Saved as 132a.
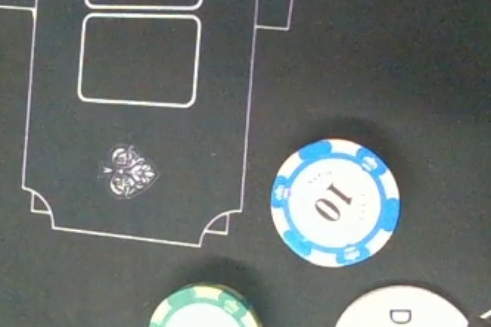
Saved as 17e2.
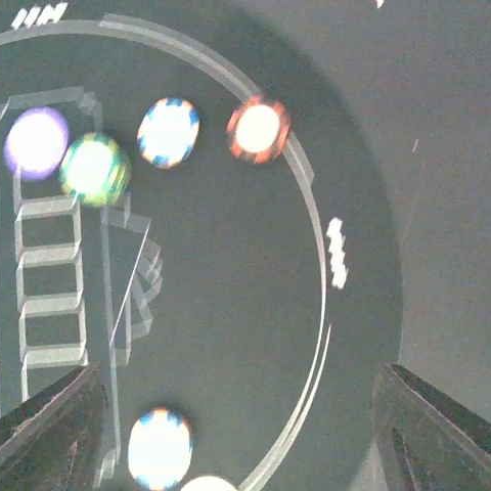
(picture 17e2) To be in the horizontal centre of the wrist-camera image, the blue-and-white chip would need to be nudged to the right.
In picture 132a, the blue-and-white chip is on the right.
